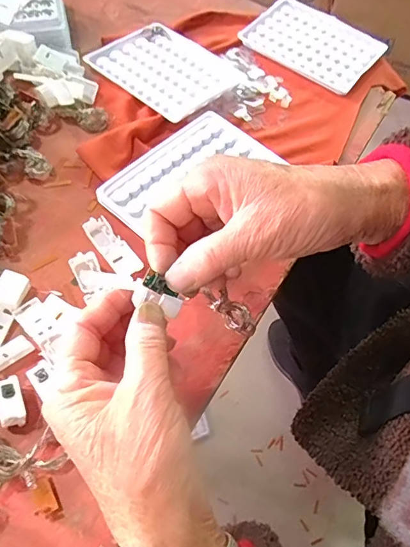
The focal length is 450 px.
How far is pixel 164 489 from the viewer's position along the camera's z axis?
0.603 ft

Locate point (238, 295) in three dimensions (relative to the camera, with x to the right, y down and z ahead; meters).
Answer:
(0.025, 0.017, 0.330)

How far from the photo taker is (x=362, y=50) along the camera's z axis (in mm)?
465

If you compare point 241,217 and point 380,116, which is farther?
point 380,116

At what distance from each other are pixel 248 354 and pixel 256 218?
2.194ft

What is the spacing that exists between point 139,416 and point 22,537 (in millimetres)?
124

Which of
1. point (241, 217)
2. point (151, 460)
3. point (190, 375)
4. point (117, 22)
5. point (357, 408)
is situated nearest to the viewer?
point (151, 460)

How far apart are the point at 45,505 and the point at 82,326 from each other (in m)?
0.107

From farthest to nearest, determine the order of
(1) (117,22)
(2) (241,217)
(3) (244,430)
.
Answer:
(3) (244,430) → (1) (117,22) → (2) (241,217)

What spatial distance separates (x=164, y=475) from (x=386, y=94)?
43.2 centimetres

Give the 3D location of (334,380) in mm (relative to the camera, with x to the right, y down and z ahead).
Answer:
(123, 103, 411)

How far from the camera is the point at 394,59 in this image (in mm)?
1193

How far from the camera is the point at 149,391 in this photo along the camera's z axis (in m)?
0.205

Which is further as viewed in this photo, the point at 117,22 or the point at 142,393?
the point at 117,22

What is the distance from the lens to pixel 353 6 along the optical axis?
1.109 m

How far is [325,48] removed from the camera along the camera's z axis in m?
0.469

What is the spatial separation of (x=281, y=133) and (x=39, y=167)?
0.211m

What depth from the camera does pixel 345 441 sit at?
1.197ft

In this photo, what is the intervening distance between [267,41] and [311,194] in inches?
12.32

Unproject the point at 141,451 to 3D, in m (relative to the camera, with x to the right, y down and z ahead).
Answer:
(-0.027, 0.077, 0.189)

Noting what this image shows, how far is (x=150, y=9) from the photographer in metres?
0.518

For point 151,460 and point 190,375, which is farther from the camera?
point 190,375

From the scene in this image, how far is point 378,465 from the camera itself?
31.6cm
